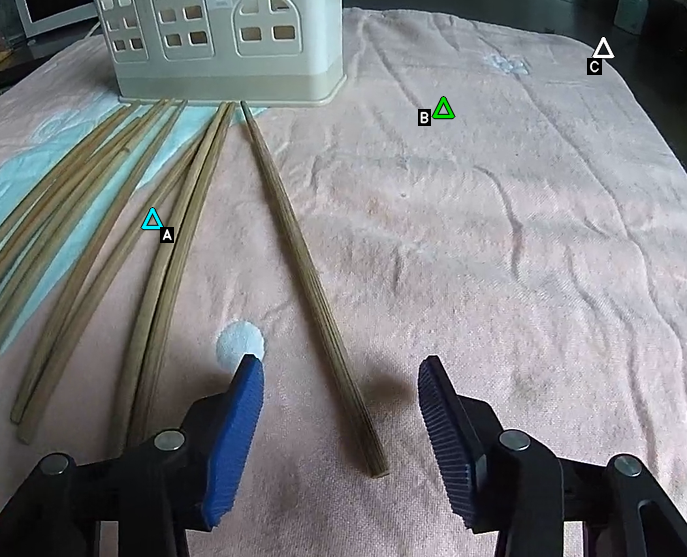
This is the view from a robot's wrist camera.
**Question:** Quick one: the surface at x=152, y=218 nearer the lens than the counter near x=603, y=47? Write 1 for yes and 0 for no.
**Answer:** 1

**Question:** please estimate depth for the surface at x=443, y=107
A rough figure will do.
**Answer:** 248 mm.

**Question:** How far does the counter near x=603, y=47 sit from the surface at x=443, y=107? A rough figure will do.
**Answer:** 455 mm.

